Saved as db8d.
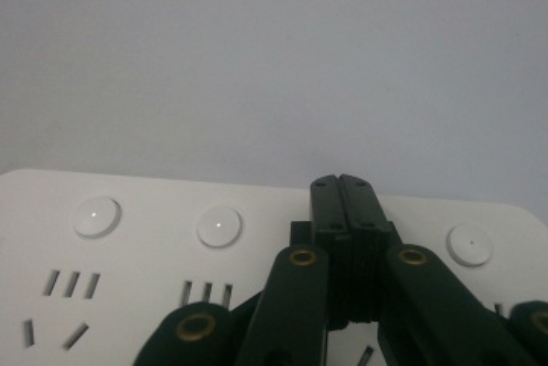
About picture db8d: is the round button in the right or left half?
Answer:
right
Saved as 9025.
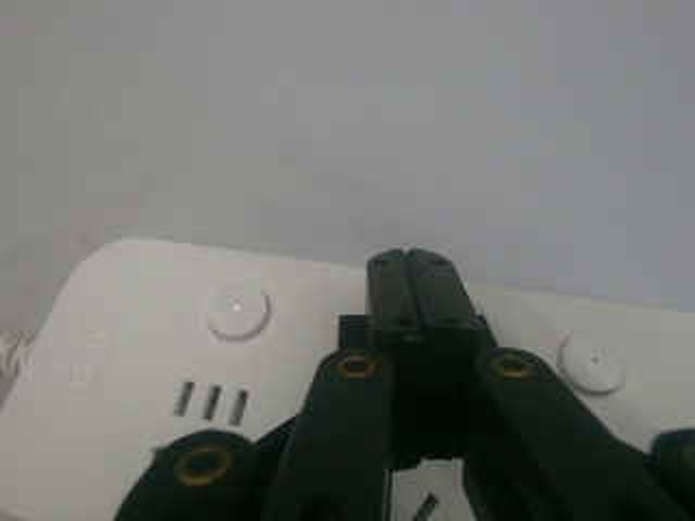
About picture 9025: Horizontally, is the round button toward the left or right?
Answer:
left
